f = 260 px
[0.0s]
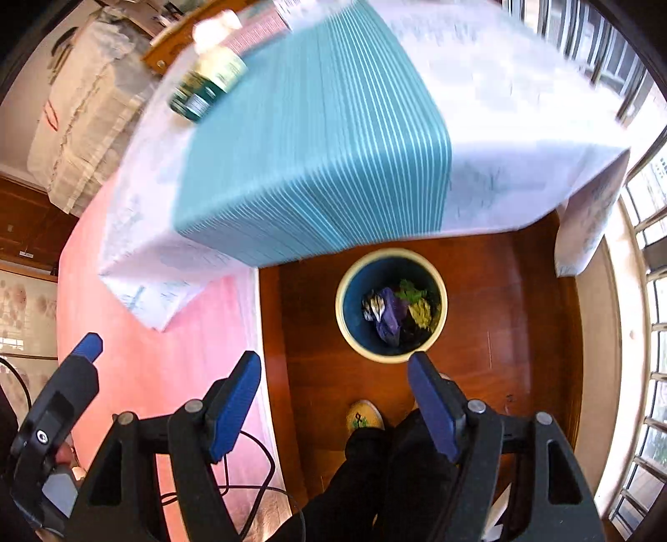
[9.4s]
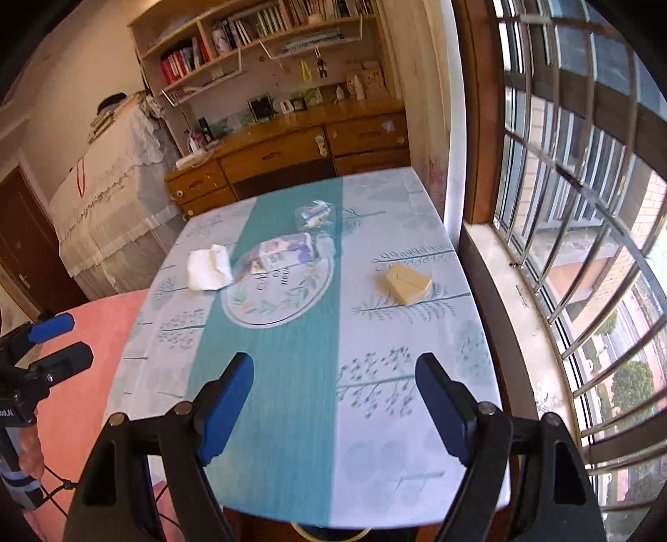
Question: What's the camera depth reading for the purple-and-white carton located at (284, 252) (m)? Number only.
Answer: 0.402

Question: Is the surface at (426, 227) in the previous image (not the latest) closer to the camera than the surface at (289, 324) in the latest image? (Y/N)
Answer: Y

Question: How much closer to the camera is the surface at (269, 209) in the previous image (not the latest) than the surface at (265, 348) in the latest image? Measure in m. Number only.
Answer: 0.154

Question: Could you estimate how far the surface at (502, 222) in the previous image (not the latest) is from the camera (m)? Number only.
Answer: 0.211

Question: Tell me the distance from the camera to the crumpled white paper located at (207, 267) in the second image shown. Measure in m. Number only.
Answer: 0.406

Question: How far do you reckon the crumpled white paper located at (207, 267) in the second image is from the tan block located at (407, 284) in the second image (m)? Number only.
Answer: 0.329

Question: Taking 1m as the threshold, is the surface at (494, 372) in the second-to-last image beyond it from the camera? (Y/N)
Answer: N

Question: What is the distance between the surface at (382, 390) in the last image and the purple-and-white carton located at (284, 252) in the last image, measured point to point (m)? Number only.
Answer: 0.258

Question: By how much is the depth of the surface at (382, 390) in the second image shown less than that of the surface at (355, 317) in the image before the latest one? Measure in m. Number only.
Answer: 0.375

